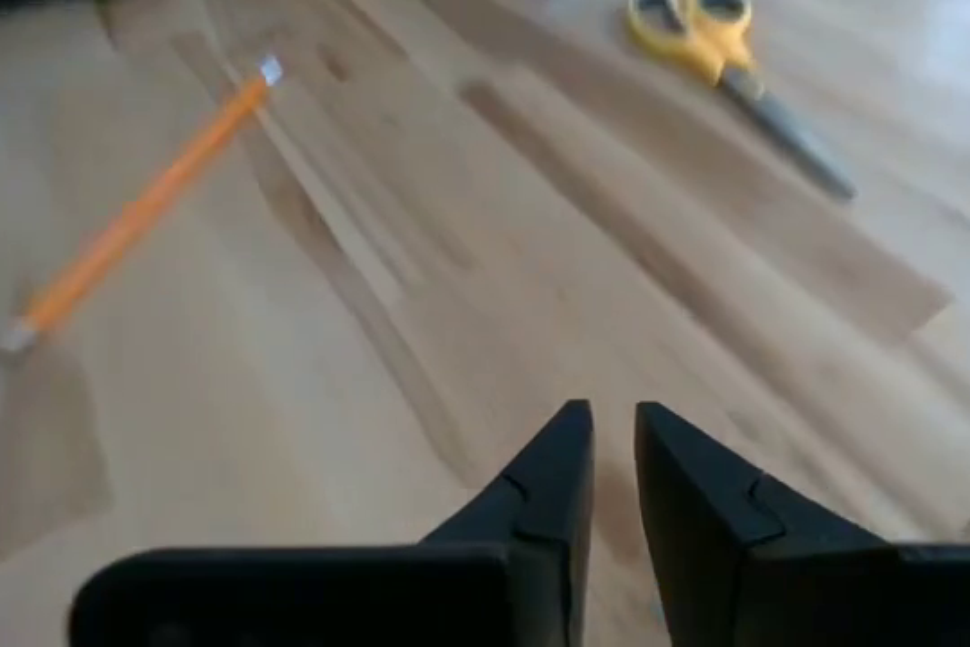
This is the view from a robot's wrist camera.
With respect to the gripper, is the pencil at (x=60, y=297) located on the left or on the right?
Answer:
Left
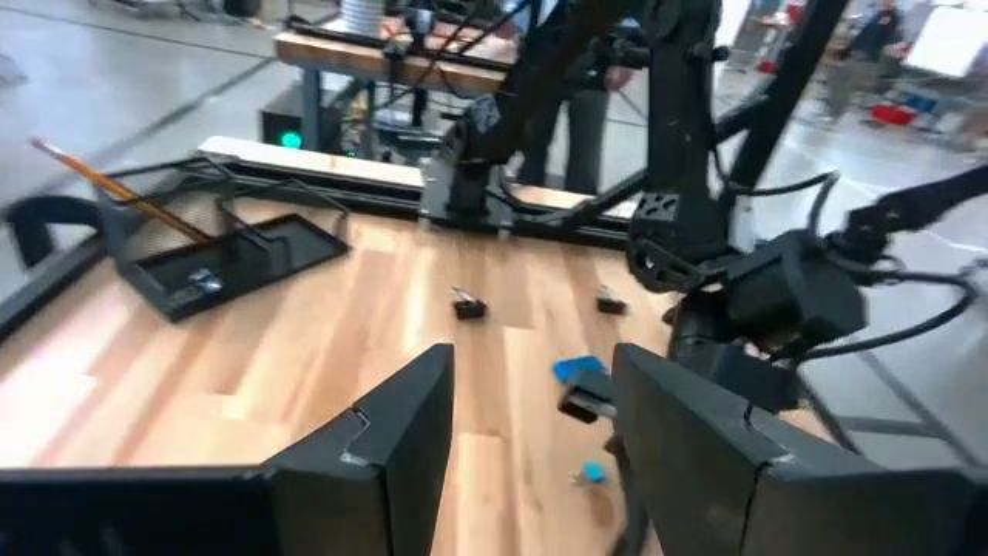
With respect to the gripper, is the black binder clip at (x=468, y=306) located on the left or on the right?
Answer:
Left
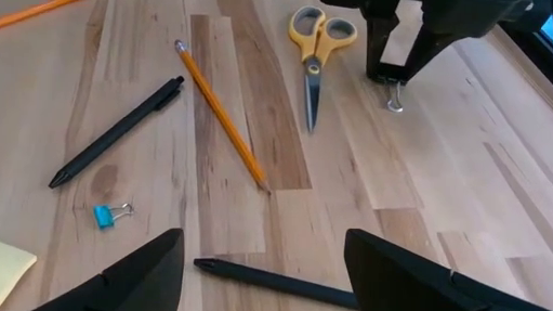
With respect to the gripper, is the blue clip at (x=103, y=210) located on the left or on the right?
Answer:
Left
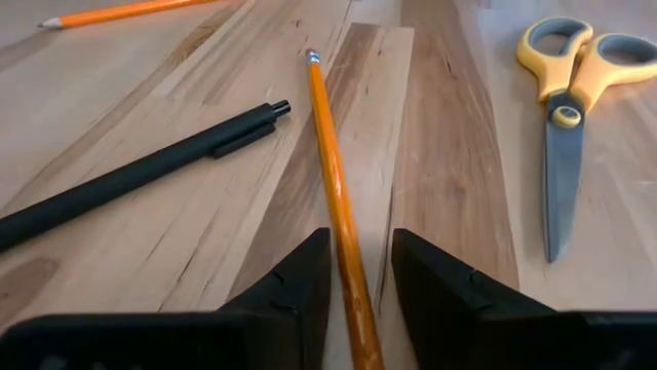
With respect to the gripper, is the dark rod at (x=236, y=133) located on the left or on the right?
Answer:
Left
